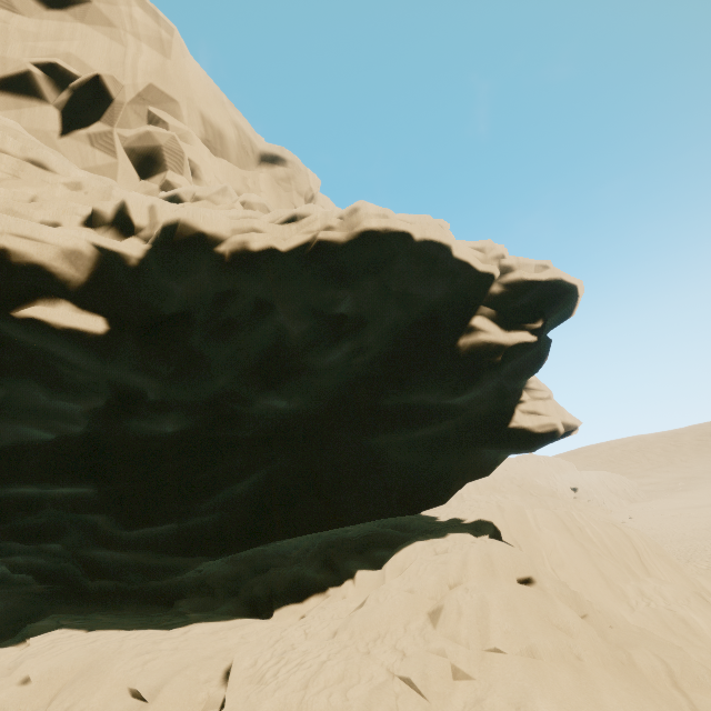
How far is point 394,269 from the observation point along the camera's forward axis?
28.3ft

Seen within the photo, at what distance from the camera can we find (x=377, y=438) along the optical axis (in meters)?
11.2

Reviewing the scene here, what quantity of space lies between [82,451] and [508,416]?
471 inches

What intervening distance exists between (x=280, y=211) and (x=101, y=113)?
53.9 feet

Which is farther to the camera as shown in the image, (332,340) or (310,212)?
(332,340)

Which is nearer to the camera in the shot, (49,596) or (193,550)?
(193,550)

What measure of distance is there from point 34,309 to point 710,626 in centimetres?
1829

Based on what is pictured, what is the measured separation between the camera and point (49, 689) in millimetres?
5660

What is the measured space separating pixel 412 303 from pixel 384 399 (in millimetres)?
2986

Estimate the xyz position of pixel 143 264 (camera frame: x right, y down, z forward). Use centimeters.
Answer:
(-423, -181, 710)

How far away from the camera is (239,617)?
29.2 ft

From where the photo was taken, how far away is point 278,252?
7582mm

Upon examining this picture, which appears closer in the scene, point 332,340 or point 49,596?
point 332,340

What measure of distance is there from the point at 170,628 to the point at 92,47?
25.2 metres

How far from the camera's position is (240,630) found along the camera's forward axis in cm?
799

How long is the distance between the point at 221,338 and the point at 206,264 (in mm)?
1772

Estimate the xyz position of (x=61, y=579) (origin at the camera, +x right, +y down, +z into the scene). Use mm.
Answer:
(-9002, 6858, 10891)

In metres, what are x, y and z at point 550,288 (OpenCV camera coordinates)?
(5.84, -2.01, 10.64)

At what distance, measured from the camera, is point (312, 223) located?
311 inches

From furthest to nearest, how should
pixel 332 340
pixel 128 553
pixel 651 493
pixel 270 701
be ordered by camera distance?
pixel 651 493
pixel 128 553
pixel 332 340
pixel 270 701

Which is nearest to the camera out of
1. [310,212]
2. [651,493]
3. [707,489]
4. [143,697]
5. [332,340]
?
[143,697]

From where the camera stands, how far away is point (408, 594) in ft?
23.9

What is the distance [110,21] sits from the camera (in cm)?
1842
